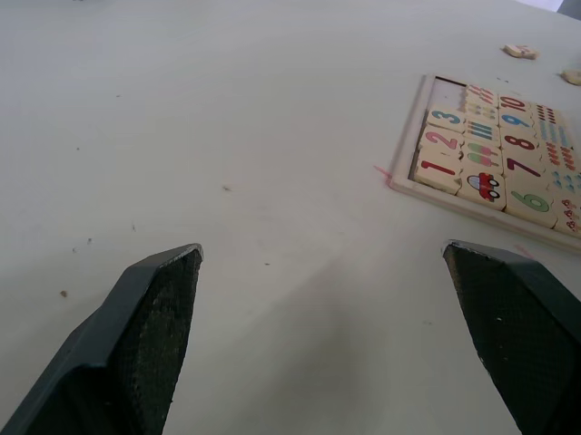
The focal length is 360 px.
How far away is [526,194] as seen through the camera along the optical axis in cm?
21.2

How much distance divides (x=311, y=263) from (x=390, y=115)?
0.529 feet

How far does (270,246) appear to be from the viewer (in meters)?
0.158

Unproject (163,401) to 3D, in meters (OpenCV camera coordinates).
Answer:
(-0.026, 0.037, 0.071)

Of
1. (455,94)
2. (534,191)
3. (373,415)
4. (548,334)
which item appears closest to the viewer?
(548,334)

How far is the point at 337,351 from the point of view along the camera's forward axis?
12.8 centimetres

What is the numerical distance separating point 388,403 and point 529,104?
315 mm

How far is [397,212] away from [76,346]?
0.530 feet

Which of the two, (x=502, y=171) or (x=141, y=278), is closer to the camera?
(x=141, y=278)

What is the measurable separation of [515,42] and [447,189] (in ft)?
1.330

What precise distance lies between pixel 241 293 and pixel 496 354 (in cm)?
8.9

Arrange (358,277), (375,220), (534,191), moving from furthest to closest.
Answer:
(534,191) → (375,220) → (358,277)

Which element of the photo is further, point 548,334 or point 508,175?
point 508,175

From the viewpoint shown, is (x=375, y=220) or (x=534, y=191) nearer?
(x=375, y=220)

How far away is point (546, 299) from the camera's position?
0.065 m

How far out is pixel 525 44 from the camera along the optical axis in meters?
0.473

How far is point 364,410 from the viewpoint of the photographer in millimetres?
114

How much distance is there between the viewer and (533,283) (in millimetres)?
70

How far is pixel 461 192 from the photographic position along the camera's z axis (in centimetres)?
20.4

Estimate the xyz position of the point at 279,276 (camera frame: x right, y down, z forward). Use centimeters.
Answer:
(-0.5, 2.5, 14.7)

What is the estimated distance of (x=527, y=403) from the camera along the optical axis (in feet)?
0.224

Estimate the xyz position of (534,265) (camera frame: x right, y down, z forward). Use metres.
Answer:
(0.052, 0.010, 0.075)

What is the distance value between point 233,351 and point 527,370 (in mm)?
86
